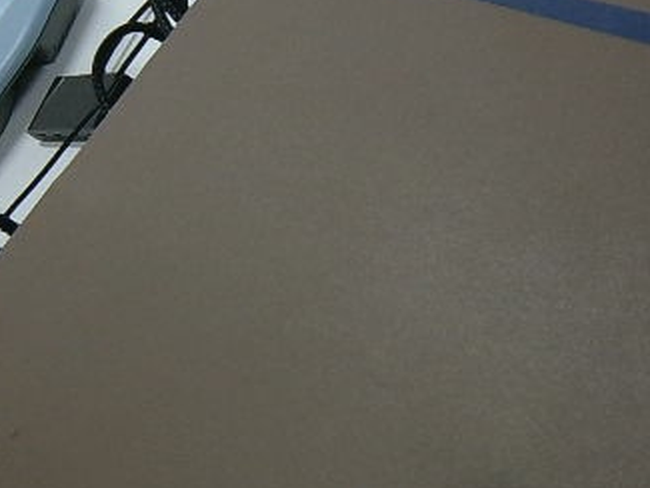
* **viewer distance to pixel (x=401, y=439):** 242 millimeters
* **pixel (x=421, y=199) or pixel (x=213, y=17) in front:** pixel (x=421, y=199)
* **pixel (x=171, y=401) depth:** 295 millimeters
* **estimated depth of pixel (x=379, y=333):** 264 millimeters
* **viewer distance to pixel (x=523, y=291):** 245 millimeters
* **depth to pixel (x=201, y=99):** 366 millimeters
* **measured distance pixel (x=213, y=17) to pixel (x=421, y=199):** 155 millimeters
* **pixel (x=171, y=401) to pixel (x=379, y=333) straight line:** 75 millimeters
